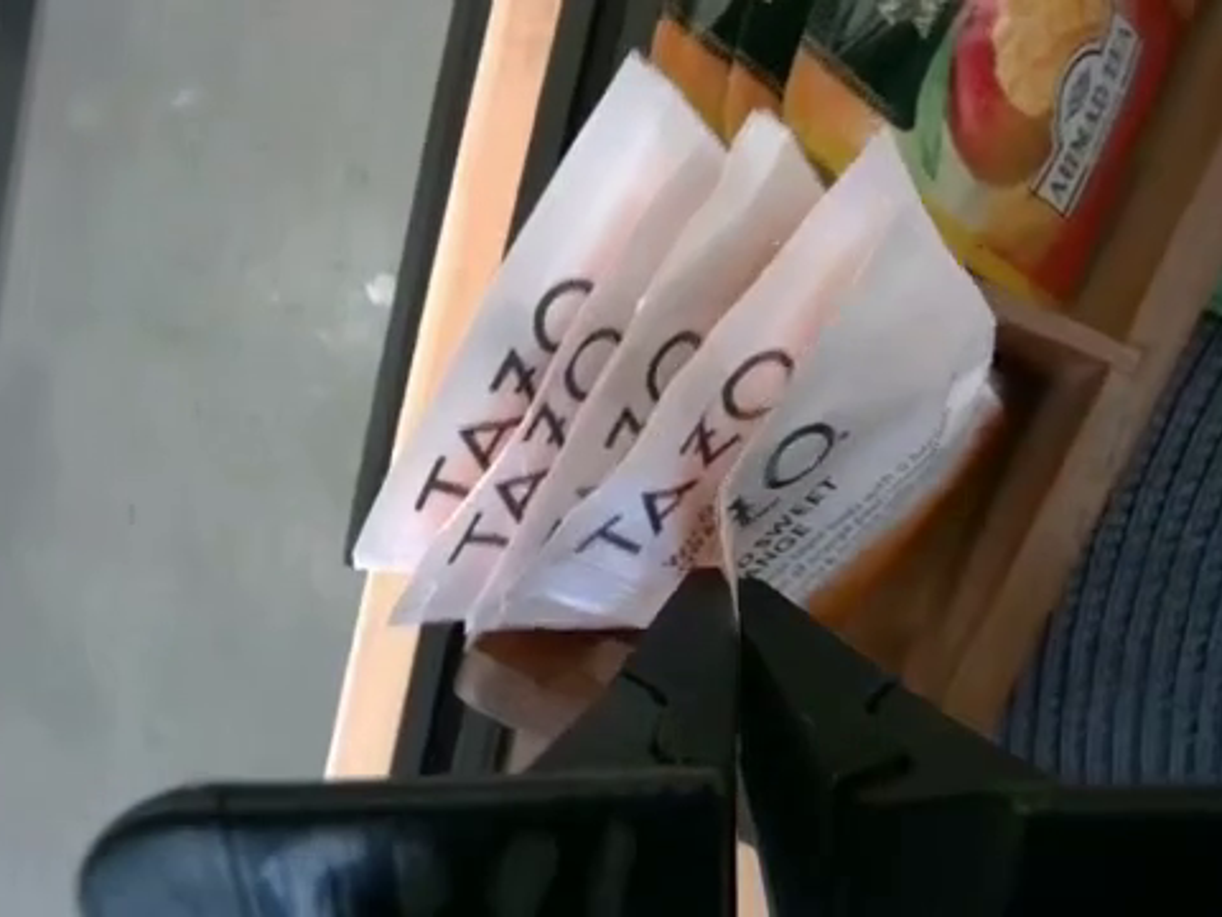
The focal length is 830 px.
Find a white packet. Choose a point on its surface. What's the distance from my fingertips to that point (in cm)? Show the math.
Where the fingertips would meet: pixel (740, 610), depth ≈ 11.0 cm
White packet: pixel (642, 136), depth ≈ 9.3 cm
Ahead = object depth − fingertip depth = 9.3 − 11.0 = -1.7 cm
Right of the fingertips ≈ -1.3 cm
Down from the fingertips ≈ -5.6 cm
Distance = √(ahead² + right² + down²) = √((-1.7)² + (-1.3)² + (-5.6)²) = 6.0 cm
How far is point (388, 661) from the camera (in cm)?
17.2
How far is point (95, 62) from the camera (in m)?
1.12
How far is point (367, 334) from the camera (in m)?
1.06
